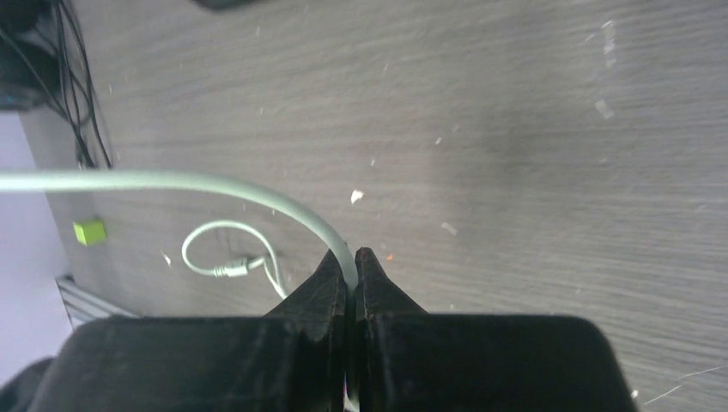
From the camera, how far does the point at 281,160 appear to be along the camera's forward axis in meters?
0.275

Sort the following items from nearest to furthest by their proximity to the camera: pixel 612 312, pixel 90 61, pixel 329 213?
pixel 612 312, pixel 329 213, pixel 90 61

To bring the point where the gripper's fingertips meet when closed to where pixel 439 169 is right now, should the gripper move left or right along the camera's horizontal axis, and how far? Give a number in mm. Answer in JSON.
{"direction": "right", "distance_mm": 48}

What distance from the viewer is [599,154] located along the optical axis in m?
0.166

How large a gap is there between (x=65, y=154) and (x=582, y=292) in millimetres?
598

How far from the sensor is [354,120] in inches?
9.09

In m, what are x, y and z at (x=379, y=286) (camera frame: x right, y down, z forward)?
(0.006, 0.020, 0.100)

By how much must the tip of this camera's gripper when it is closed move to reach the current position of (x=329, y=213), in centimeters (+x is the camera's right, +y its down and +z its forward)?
(-1.8, -1.6, 11.5)

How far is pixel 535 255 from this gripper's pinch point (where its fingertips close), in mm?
105

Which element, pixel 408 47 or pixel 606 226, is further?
pixel 408 47

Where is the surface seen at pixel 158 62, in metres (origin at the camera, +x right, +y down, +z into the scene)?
(-0.176, -0.130, 0.322)

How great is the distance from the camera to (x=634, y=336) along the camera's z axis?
17.9 centimetres

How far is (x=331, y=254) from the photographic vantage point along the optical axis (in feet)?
0.421

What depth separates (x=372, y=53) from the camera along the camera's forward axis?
0.212 metres

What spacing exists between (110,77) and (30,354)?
57.6 centimetres

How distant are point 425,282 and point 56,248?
0.726 metres

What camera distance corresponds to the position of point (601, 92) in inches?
6.26

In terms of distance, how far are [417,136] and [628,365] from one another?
159 mm

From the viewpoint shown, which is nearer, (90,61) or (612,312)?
(612,312)

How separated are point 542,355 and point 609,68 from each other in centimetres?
16.8

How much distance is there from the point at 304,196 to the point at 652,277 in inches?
8.17

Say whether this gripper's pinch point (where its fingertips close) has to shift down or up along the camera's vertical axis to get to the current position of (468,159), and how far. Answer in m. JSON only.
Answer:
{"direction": "up", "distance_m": 0.046}

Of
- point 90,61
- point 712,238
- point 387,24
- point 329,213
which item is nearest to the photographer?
point 712,238

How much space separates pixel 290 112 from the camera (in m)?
0.257

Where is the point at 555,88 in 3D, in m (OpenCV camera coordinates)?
(0.089, -0.056, 0.168)

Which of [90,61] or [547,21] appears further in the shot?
[90,61]

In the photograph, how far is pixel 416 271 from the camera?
0.778 feet
